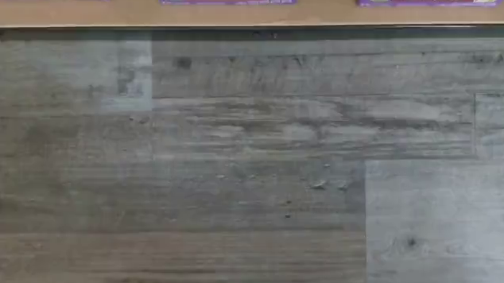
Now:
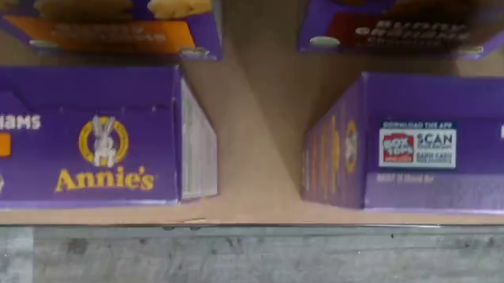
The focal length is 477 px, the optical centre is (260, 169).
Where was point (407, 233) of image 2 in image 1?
[434, 51]
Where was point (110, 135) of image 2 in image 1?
out of view
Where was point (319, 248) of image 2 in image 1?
[365, 64]
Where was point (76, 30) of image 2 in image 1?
out of view
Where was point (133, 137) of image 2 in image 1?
out of view
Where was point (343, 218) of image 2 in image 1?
[387, 19]
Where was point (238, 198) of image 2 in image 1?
[309, 4]
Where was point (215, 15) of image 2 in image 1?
out of view
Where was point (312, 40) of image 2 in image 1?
out of view
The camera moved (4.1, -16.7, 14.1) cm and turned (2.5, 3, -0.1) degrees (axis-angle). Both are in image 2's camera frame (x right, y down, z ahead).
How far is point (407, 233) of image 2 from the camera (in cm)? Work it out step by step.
Same point in image 1: (434, 51)
Lens distortion: small
With the camera's turn undone = (434, 51) rotated by (-2.5, -3, 0.1) degrees = (405, 75)
Disparity in y = 75 − 233 = -158 px
Pixels from centre = 75 − 169 = -94 px
Depth = (focal length × move down − pixels from centre × move ahead) ÷ disparity = (477 × (-16.7) − (-94) × 14.1) ÷ (-158) = (-7965.9 − (-1325.4)) ÷ (-158) = -6640.5 ÷ (-158) = 42.0 cm
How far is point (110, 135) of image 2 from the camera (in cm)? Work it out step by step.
Same point in image 1: out of view, so can't triangulate
Estimated depth ≈ 15.5 cm
